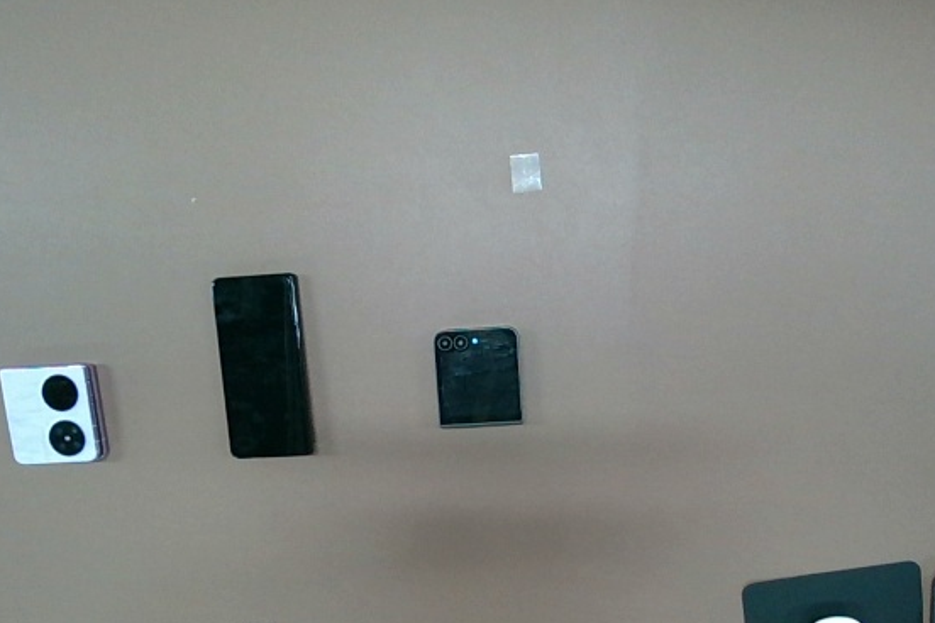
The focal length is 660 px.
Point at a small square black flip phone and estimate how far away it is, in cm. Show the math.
Pixel: (478, 378)
Edges: (475, 329), (481, 426)
Apparent size = sqrt((481 - 475)^2 + (426 - 329)^2) = 97 px
Actual size ≈ 8.3 cm
Distance = focal length * actual size / apparent size = 660 * 8.3 / 97 = 56.5 cm
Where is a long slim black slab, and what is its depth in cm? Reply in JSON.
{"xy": [265, 364], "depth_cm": 56.4}
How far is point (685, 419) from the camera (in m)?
0.573
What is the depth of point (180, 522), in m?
0.596
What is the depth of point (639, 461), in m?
0.579
